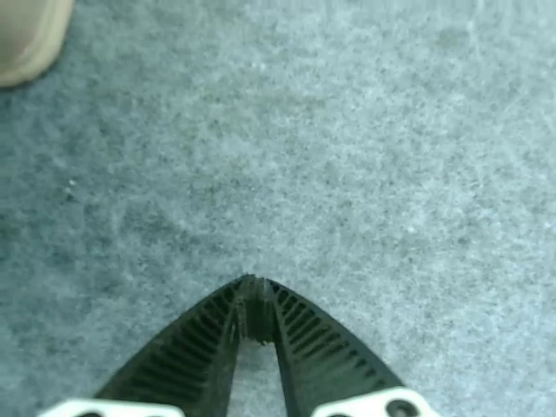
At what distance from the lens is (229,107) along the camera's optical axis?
128mm

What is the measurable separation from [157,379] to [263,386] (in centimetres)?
5.2

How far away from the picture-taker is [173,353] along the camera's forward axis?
0.088 metres

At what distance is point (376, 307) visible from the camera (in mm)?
131

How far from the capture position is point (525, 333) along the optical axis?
13.7 centimetres

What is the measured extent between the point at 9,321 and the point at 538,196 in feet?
0.585

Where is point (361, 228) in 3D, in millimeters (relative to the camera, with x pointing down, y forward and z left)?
(6, 132, -25)

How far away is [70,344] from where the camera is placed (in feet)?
0.388

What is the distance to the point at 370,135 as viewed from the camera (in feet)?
0.438

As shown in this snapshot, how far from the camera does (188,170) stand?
0.412 feet

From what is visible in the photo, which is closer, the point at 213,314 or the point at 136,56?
the point at 213,314

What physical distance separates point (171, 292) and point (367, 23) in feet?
0.364

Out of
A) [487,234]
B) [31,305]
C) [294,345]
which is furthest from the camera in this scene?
[487,234]

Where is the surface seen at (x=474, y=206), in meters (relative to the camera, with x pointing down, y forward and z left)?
(-0.001, 0.137, -0.066)

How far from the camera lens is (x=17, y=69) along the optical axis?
0.115 meters

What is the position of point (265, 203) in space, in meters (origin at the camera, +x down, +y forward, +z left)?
(-0.002, 0.128, 0.007)

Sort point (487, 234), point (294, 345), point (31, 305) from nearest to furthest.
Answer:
point (294, 345) → point (31, 305) → point (487, 234)

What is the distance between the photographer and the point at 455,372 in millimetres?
133

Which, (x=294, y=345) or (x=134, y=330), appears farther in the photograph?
(x=134, y=330)

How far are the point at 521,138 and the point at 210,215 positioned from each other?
113mm

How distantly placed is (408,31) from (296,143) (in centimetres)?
5.6

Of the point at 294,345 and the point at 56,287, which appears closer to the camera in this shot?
the point at 294,345

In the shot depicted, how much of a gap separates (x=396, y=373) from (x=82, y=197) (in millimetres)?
116
